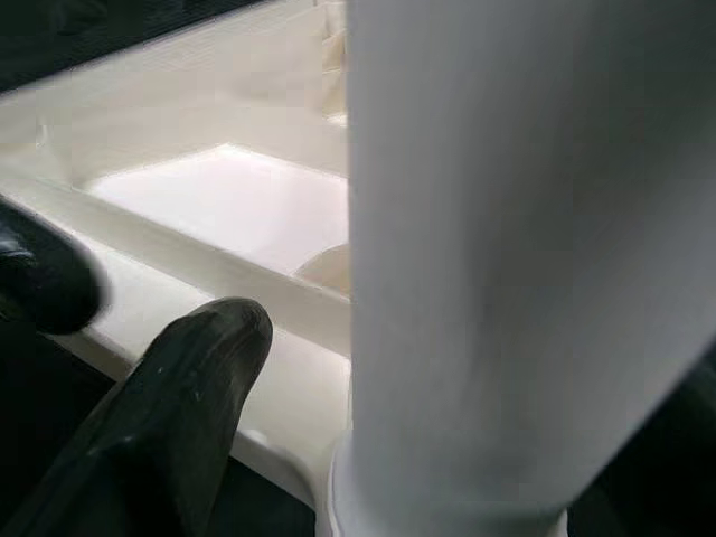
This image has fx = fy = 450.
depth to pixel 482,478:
2.4 inches.
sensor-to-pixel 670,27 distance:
1.5 inches.
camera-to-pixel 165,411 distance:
2.3 inches.
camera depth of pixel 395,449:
2.5 inches.
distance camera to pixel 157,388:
2.4 inches.
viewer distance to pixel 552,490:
2.4 inches.
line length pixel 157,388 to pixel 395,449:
1.3 inches.
